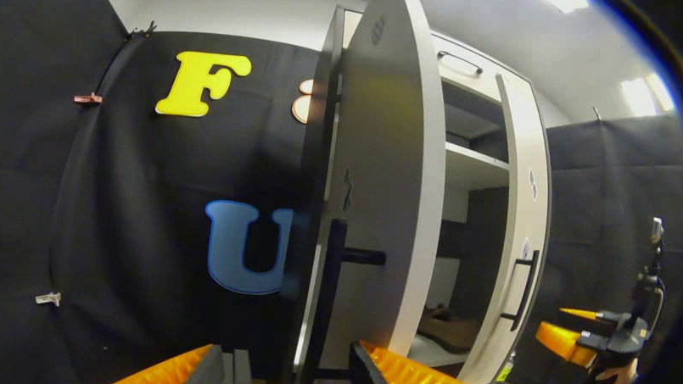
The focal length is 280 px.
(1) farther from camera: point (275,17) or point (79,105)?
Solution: I think point (275,17).
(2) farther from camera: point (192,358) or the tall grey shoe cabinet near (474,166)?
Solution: I think the tall grey shoe cabinet near (474,166).
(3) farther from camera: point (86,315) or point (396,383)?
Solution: I think point (86,315).
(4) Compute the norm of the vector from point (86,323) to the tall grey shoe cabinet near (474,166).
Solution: 125.9 cm or so.
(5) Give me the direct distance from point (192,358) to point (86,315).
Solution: I get 91.7 cm.
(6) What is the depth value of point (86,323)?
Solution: Estimated at 49.1 cm.
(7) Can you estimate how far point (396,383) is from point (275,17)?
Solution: approx 136.7 cm
